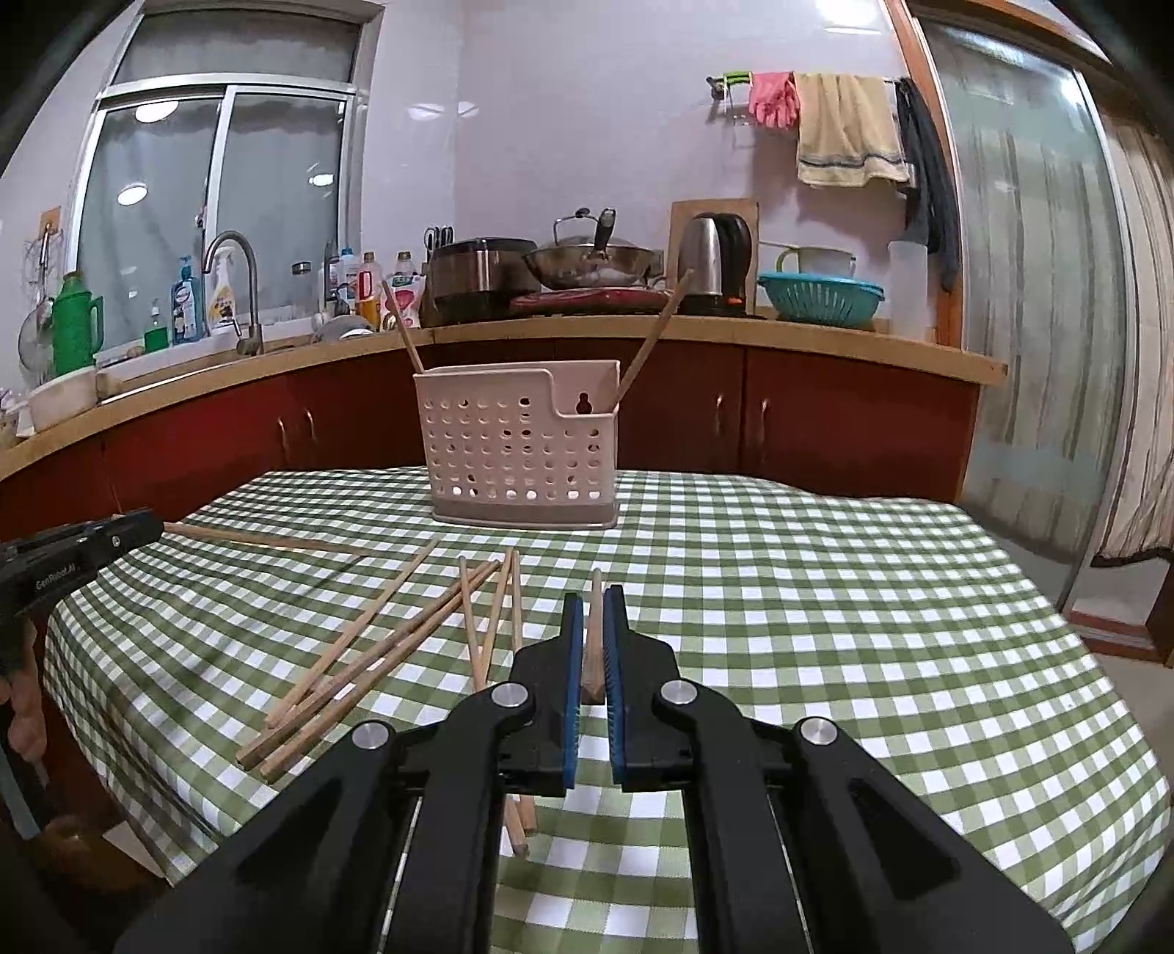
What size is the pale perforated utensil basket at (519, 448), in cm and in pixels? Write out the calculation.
Actual size ~ 15.3 cm
Opposite edges: (516, 362), (516, 527)
Size in the image = 527 - 362 = 165 px
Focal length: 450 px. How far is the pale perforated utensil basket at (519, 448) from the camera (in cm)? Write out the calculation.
Depth = focal length * actual size / size in the image = 450 * 15.3 / 165 = 41.7 cm
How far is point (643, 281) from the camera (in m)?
1.04
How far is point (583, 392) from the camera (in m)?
0.43
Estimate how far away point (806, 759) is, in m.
0.06
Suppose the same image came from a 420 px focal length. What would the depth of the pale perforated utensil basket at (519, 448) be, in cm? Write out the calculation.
Depth = focal length * actual size / size in the image = 420 * 15.3 / 165 = 38.9 cm
